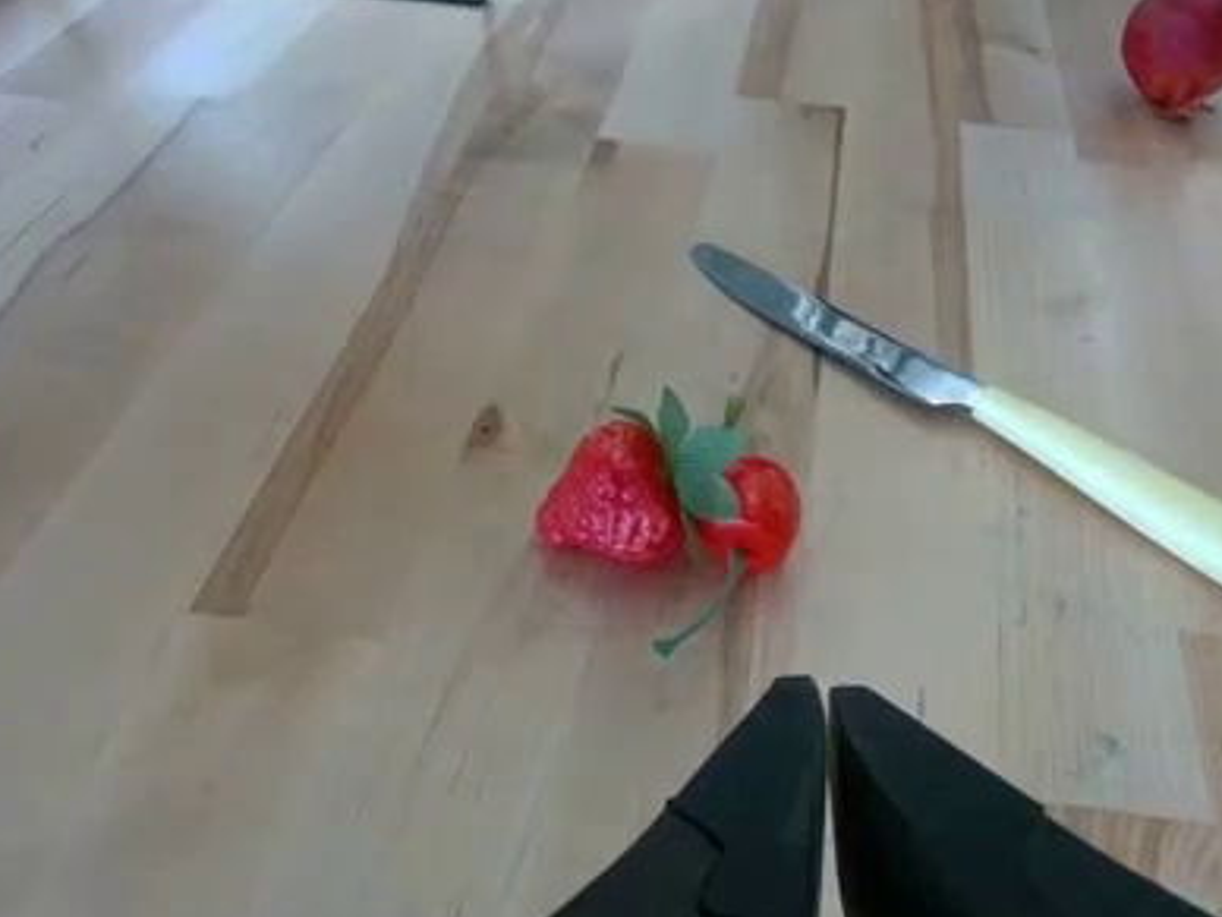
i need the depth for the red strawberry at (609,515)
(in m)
about 0.221 meters
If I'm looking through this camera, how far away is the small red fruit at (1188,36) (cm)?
about 38.0 centimeters
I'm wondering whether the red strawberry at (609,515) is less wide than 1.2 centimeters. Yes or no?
no
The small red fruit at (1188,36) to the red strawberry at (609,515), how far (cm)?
about 31.4 centimeters
